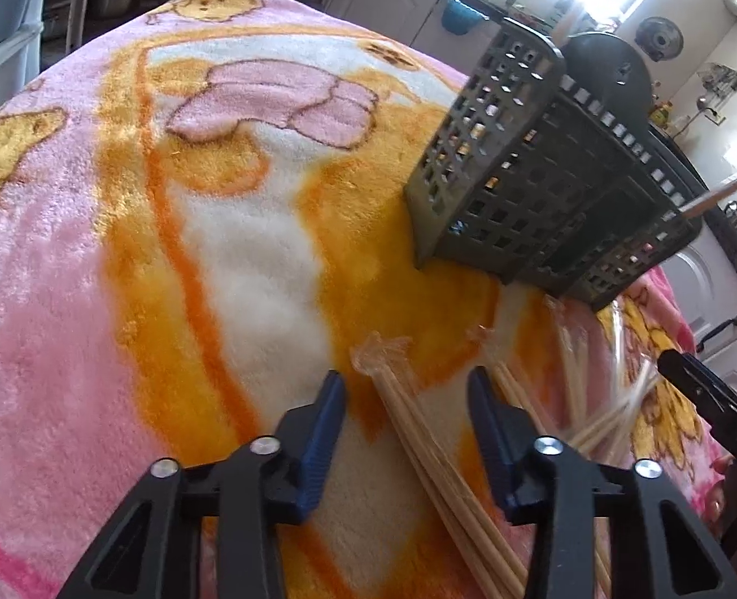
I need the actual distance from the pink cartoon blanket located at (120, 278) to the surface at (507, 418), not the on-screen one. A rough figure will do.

14 cm

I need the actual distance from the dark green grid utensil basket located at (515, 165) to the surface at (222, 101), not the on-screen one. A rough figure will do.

18 cm

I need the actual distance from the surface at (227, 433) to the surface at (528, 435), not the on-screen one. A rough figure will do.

9 cm

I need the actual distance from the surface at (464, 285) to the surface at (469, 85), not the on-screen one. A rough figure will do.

11 cm

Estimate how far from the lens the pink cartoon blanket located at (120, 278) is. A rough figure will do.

11 cm

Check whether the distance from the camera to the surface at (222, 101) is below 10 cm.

no

